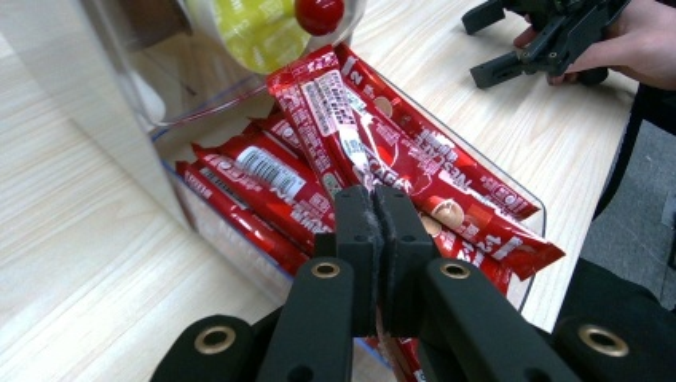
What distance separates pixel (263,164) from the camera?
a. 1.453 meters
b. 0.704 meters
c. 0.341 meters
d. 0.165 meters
d.
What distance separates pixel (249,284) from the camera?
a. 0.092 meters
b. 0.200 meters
b.
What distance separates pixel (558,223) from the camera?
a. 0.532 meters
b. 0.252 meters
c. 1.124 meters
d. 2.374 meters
b.
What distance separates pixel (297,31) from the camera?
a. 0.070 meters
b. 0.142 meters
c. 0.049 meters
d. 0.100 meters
b.
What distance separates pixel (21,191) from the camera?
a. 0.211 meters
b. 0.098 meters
a.
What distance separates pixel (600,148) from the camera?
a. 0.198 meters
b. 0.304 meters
b.
